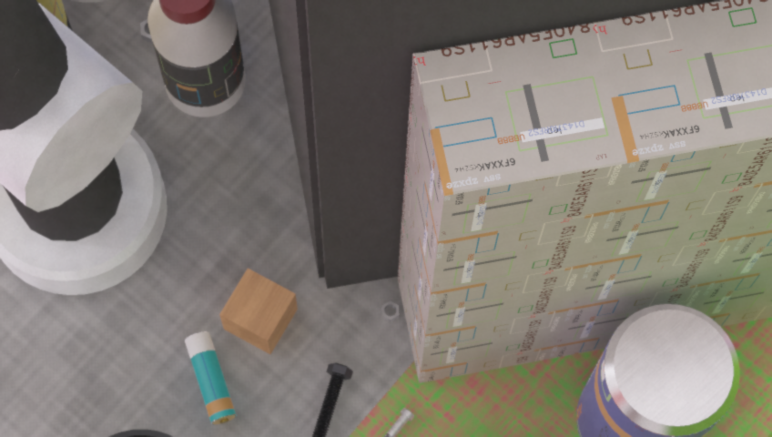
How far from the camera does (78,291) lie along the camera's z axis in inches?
37.11

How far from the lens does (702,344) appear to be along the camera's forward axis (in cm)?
82.1

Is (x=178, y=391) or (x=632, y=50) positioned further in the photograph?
(x=178, y=391)

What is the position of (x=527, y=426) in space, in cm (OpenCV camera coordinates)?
(7.8, 11.5, 93.1)

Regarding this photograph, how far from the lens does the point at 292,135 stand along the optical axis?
3.233 ft

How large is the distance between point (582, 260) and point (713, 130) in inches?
5.11

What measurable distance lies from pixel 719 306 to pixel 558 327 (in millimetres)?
93

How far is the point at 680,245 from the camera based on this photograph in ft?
2.55

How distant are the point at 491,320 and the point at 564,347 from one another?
0.10 metres

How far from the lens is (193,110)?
38.61 inches

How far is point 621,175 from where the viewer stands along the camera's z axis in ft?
2.19

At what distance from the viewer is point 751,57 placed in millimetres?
668

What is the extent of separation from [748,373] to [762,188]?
249mm

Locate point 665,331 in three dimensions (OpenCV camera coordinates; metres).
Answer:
(0.137, 0.055, 0.823)

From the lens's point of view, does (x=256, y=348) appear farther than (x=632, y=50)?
Yes

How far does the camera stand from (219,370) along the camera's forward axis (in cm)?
92.7

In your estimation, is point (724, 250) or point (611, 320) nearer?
point (724, 250)
